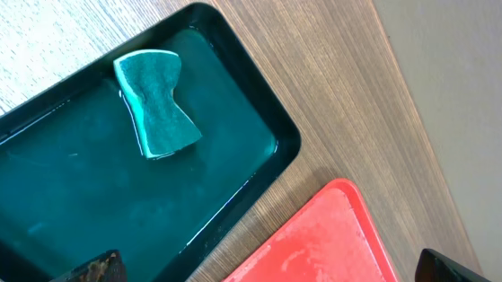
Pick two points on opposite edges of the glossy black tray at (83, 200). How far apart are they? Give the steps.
Physical span ≈ 20.1 cm
Edge pixels: (68, 77), (187, 277)
Span in pixels = √((187 − 68)² + (277 − 77)²) = 233 px
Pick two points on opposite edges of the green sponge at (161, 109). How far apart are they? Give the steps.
Physical span ≈ 8.8 cm
Edge pixels: (142, 50), (175, 151)
Span in pixels = √((175 − 142)² + (151 − 50)²) = 106 px
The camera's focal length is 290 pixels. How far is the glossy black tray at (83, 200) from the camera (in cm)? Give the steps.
Depth = focal length × physical span / span in pixels = 290 × 20.1 / 233 = 25.0 cm
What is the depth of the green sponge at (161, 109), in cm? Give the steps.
Depth = focal length × physical span / span in pixels = 290 × 8.8 / 106 = 24.1 cm
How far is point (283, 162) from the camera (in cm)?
33.5
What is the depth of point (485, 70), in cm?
42.3
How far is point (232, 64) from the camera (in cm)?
31.9
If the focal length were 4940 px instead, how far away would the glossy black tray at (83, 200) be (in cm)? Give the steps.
Depth = focal length × physical span / span in pixels = 4940 × 20.1 / 233 = 426.2 cm
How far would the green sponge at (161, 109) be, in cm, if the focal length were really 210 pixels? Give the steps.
Depth = focal length × physical span / span in pixels = 210 × 8.8 / 106 = 17.4 cm
